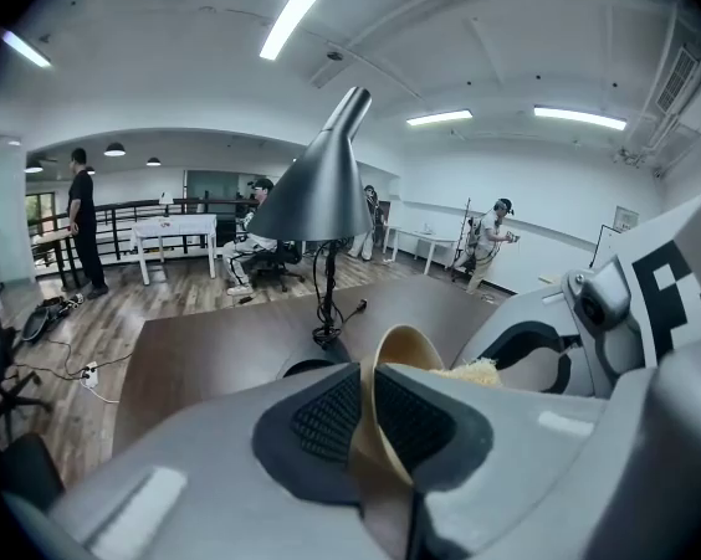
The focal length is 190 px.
Q: Depth of the spot at pixel x=455, y=195 from the viewer? Answer in a sentence.
A: Judging by eye, the spot at pixel x=455, y=195 is 3.30 meters from the camera.
Q: Does the spot at pixel x=415, y=130 lie beyond 8 meters of the camera? Return a boolean.
A: false
Q: Quick one: depth of the spot at pixel x=211, y=157? Answer in a sentence.
A: The spot at pixel x=211, y=157 has a depth from the camera of 2.77 meters.
Q: Depth-wise, the spot at pixel x=388, y=348 or the spot at pixel x=358, y=99: which comes first? Answer in a sentence.
A: Between the spot at pixel x=388, y=348 and the spot at pixel x=358, y=99, the one closer to the camera is the spot at pixel x=388, y=348.
Q: how far apart the spot at pixel x=276, y=287 and the spot at pixel x=358, y=99
Answer in a sentence.
A: The actual distance between the spot at pixel x=276, y=287 and the spot at pixel x=358, y=99 is close to 2.24 meters.
Q: Can you tell how far the spot at pixel x=276, y=287 is from the camera? Answer in a sentence.
A: The camera sees the spot at pixel x=276, y=287 at a depth of 2.23 meters.
Q: What distance separates the spot at pixel x=455, y=195 from the spot at pixel x=415, y=130? Answer in a sentence.
A: Taking depth into account, the spot at pixel x=455, y=195 and the spot at pixel x=415, y=130 are 1.73 meters apart.
